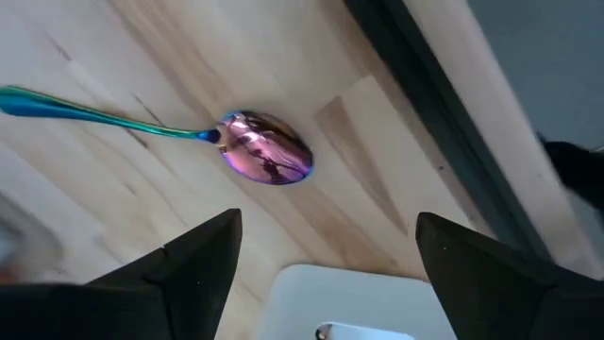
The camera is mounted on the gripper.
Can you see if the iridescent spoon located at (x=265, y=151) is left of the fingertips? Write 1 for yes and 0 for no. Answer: 1
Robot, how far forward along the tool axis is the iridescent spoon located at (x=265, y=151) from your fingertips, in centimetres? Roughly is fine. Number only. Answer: 7
